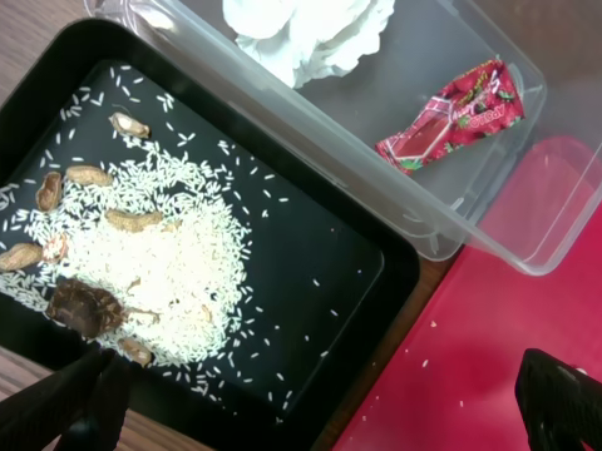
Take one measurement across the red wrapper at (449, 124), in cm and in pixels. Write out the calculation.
Physical size ≈ 4.3 cm
Edge pixels: (435, 96), (460, 146)
Apparent size = sqrt((460 - 435)^2 + (146 - 96)^2) = 56 px
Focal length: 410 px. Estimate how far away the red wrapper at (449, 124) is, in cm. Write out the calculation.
Distance from the camera = focal length * physical size / apparent size = 410 * 4.3 / 56 = 31.5 cm
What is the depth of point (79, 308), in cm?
25.7
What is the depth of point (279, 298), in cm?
30.5
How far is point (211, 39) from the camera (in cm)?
19.7
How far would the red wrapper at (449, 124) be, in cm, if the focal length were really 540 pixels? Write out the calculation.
Distance from the camera = focal length * physical size / apparent size = 540 * 4.3 / 56 = 41.5 cm
